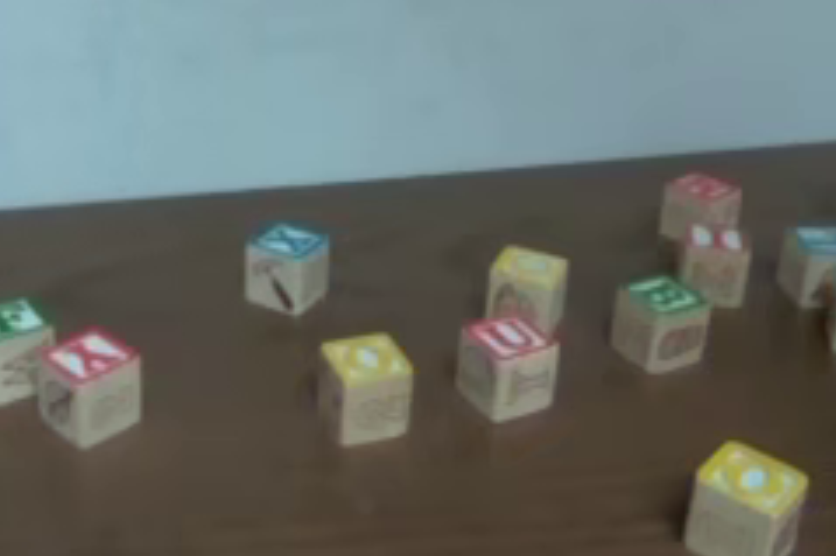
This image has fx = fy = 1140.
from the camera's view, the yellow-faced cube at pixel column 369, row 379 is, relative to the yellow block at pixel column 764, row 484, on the left.
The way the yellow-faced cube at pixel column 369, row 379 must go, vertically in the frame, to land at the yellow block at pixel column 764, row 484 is down.
